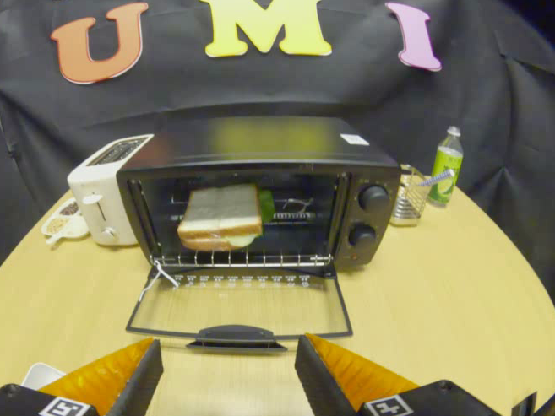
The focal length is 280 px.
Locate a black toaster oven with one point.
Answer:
(263, 182)

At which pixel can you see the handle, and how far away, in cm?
(235, 336), 25.8 cm

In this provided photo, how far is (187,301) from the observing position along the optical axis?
1.083 feet

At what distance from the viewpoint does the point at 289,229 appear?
43.1 cm

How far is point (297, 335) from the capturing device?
27.0 centimetres

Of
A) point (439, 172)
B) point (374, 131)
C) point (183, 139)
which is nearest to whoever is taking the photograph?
point (183, 139)

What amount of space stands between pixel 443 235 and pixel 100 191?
0.619 metres

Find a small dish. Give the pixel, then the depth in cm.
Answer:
(61, 225), 44.9 cm

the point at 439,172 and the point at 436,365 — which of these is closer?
the point at 436,365

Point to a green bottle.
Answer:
(447, 165)

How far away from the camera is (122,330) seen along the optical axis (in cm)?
27.6

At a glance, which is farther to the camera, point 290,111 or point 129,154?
point 290,111

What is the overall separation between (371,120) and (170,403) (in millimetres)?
869

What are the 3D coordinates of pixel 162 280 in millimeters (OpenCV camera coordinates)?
(-164, 118, 360)

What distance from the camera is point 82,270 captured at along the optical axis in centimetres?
36.8

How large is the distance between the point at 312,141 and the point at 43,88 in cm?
82.1

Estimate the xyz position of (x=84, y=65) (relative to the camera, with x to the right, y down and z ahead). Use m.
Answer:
(-0.511, -0.509, 0.550)

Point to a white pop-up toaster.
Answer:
[99,191]

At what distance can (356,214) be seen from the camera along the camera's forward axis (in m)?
0.331

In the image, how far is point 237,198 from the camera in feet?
1.175

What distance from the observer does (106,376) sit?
3.06 inches

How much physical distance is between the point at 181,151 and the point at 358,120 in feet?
2.008

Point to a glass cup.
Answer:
(409, 195)
